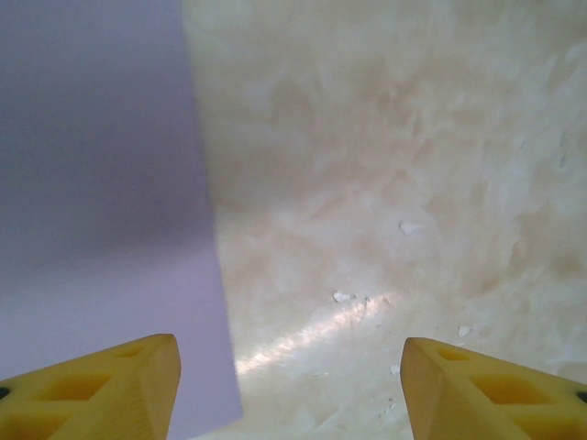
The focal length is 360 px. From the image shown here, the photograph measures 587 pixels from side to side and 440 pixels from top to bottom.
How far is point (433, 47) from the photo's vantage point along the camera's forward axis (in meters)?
0.19

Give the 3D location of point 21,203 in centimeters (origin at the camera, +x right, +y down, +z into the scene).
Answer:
(-10.7, -0.8, 14.3)

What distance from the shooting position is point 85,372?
7.2 cm

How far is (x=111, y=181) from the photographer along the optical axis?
15.2 cm

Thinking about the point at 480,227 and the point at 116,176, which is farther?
the point at 480,227

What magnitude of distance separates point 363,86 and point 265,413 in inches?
6.72

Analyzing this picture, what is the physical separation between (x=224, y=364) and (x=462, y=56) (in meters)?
0.20

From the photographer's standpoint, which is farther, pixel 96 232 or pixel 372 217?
pixel 372 217

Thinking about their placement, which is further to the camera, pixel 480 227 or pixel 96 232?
pixel 480 227

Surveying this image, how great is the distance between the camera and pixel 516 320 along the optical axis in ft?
0.72

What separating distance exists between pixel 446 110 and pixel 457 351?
15.1cm

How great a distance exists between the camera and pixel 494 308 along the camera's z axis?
214mm

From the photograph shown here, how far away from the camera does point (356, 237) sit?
185 millimetres

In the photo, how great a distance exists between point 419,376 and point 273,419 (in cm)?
12.3

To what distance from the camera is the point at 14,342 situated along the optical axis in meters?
0.15

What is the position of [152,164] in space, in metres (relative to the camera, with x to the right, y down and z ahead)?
(-0.058, -0.025, 0.156)

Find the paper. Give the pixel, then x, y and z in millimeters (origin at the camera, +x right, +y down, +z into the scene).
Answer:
[102, 203], at (-78, -8, 151)

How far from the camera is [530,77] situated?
0.681 ft
